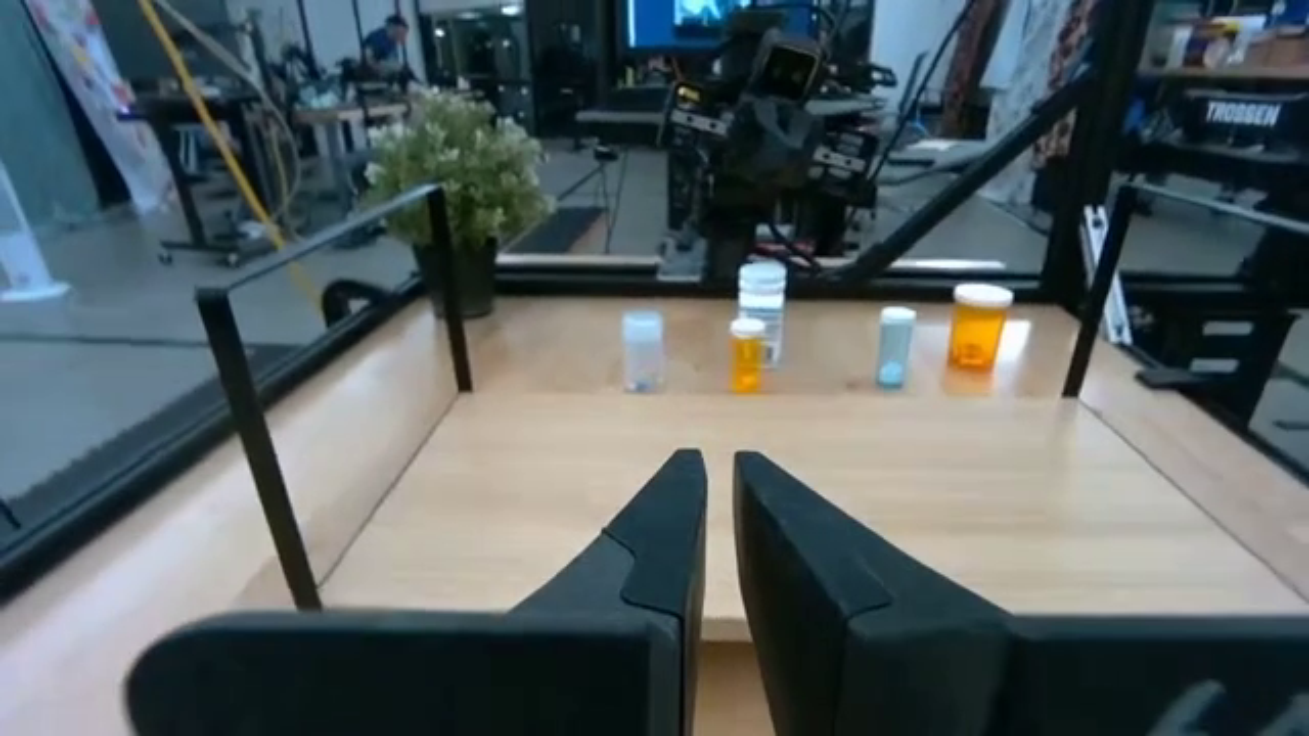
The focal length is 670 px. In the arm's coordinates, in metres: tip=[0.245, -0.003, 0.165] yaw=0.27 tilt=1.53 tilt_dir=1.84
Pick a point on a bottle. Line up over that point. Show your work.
Bottle: pixel (747, 328)
Going straight down, the gripper lands: below the image
Gap right in the image ~ 0.054 m
Gap up in the image ~ 0.387 m
Image right, in the arm's axes = (cos(yaw), sin(yaw)) = (cos(0.27), sin(0.27)) = (0.964, 0.267)
Image up, in the arm's axes = (-sin(yaw), cos(yaw)) = (-0.267, 0.964)
Move = gap right * image right + gap up * image up = 0.054 * (0.964, 0.267) + 0.387 * (-0.267, 0.964) = (-0.051, 0.387) m
New position = tip + move = (0.245, -0.003) + (-0.051, 0.387) = (0.194, 0.384) m
Length of the move = sqrt((-0.051)**2 + 0.387**2) = 0.390 m
Lined up already (within 0.02 m)? 0.390 >= 0.02, so no
